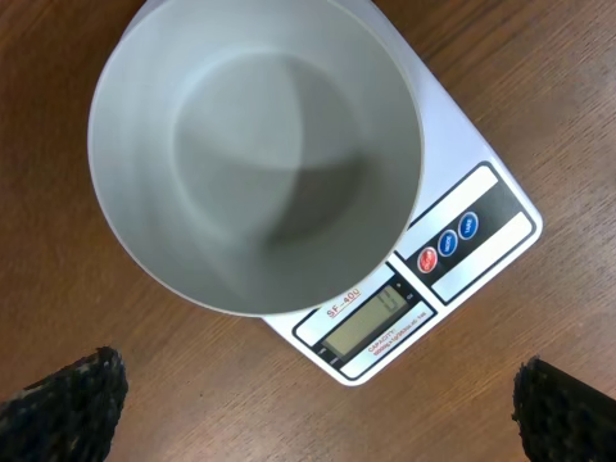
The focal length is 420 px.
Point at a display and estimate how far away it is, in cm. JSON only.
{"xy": [376, 312], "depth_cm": 24.1}
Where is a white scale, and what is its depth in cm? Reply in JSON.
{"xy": [476, 223], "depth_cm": 22.8}
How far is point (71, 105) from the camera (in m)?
0.222
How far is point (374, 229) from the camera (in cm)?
17.5
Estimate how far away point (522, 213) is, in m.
0.229
